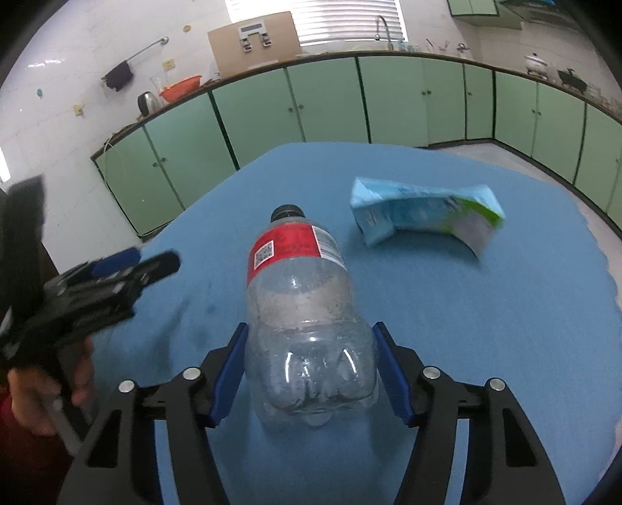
Q: Check whether the distance from the camera to the surface at <310, 88> is below 50 centimeters. (yes/no)
A: No
Q: How much more remote from the camera is the surface at <200, 126> than the bench seen at <466, 330>, in centimeters? Round it.
A: 96
Q: Distance of the crushed carton seen at <423, 211> from the lens, in centimeters? Round it.
A: 17
Q: How far is the plastic bottle seen at <299, 296> from me, looking through this camera, in centimeters? Round it.
A: 10
Q: Of the surface at <397, 284> and the surface at <187, 393>, is the latter farther from the camera? (yes/no)
A: No
Q: Depth estimate for the surface at <330, 89>, please. Answer in centimeters. Round it.
A: 112
